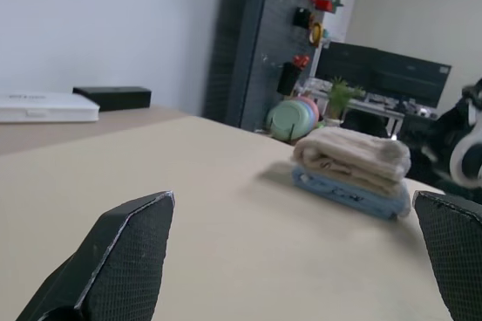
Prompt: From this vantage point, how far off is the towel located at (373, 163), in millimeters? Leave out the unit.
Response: 455

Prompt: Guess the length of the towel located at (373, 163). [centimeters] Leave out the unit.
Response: 14.8

